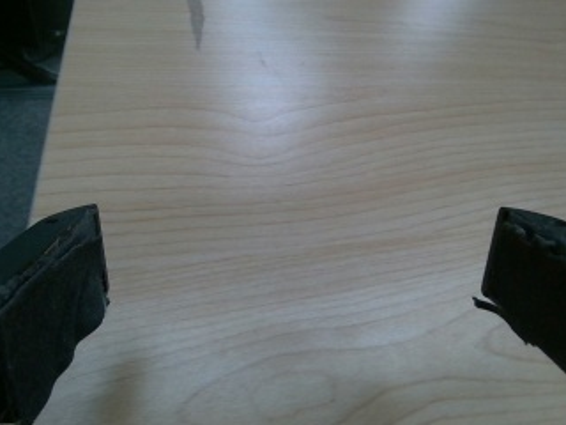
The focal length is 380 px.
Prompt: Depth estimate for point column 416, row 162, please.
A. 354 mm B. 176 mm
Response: B. 176 mm

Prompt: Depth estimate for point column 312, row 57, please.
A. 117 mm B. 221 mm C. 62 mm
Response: B. 221 mm

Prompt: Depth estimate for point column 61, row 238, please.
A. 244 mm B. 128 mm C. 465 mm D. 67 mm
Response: D. 67 mm

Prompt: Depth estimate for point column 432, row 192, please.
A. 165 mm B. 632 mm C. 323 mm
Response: A. 165 mm

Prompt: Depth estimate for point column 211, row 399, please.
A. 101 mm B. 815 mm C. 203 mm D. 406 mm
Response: A. 101 mm

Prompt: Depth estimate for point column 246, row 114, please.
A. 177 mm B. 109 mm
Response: A. 177 mm

